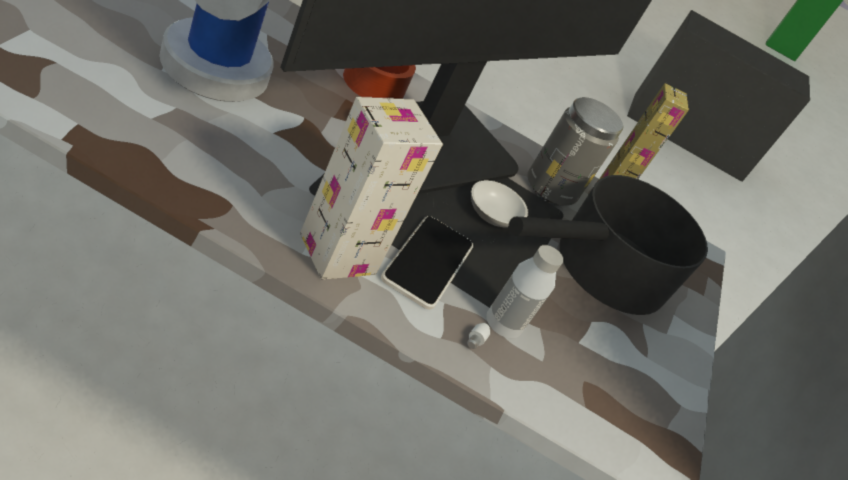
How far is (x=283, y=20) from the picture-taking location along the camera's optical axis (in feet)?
4.256

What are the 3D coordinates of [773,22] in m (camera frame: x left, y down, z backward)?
(-1.753, -1.091, -4.293)

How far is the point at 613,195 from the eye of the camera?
1186 mm

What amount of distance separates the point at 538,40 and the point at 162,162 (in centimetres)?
52.2

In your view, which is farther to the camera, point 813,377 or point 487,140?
point 487,140

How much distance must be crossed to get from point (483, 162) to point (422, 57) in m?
0.219

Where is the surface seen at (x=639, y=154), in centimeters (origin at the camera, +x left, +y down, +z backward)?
(-30.2, -12.0, -120.0)

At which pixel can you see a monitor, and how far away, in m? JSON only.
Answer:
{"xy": [461, 53], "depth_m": 1.084}

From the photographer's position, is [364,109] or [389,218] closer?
[364,109]

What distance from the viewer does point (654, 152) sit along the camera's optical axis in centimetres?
119.4

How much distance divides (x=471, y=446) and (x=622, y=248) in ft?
2.380

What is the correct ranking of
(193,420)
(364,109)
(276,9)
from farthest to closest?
(193,420) > (276,9) > (364,109)

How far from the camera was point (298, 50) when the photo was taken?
916mm

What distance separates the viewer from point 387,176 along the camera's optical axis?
85.7 cm

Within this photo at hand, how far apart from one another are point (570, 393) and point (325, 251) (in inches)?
12.54

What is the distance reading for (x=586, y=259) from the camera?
1.097m

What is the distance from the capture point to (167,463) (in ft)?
4.540

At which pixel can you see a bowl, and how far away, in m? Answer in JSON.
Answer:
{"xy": [497, 203], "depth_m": 1.164}

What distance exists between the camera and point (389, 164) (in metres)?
0.845
